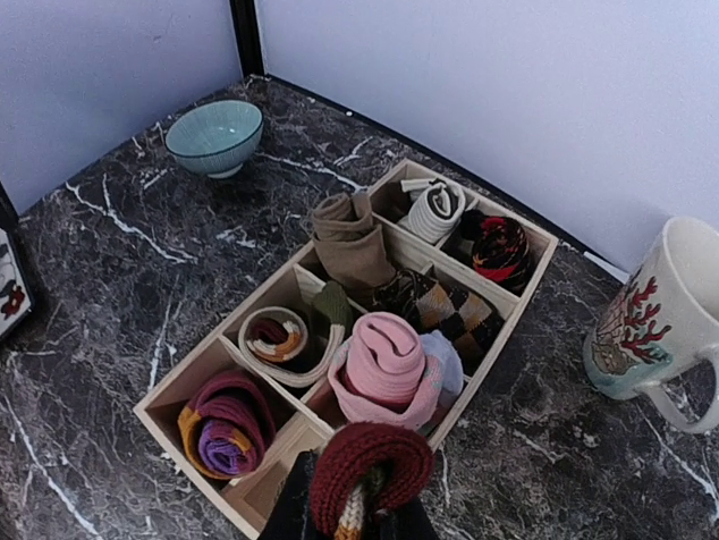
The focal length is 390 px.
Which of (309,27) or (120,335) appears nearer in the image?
(120,335)

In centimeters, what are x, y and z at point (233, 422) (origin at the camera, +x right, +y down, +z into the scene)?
(-6.5, 7.9, 18.4)

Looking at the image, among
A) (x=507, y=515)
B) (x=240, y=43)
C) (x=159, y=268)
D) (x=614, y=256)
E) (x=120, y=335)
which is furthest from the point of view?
(x=240, y=43)

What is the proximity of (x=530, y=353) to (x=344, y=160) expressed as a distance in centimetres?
28.7

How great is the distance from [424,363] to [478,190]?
268 millimetres

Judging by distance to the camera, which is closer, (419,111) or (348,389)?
(348,389)

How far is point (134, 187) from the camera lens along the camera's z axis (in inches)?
16.30

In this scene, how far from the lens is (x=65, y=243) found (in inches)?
14.29

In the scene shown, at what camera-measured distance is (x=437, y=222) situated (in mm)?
277

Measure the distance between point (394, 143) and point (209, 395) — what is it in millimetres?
362

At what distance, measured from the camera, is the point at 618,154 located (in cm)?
29.9

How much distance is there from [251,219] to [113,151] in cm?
28.4

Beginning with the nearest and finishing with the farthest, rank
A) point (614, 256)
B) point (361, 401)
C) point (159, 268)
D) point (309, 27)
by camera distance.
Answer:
point (361, 401) → point (159, 268) → point (614, 256) → point (309, 27)

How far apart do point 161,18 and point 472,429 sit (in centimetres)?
65.0

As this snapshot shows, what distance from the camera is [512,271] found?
27.2 centimetres

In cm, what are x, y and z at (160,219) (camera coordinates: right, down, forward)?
(-21.5, -5.5, 38.1)

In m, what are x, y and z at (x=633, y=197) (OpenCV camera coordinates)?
(0.268, -0.070, 0.311)

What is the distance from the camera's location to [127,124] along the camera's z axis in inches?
19.99

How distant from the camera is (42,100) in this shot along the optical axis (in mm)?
376

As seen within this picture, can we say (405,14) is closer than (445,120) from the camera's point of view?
Yes

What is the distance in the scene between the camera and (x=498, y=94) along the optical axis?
359 mm

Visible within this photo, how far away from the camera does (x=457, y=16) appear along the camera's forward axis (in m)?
0.33

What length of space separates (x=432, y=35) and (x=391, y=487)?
42.7cm
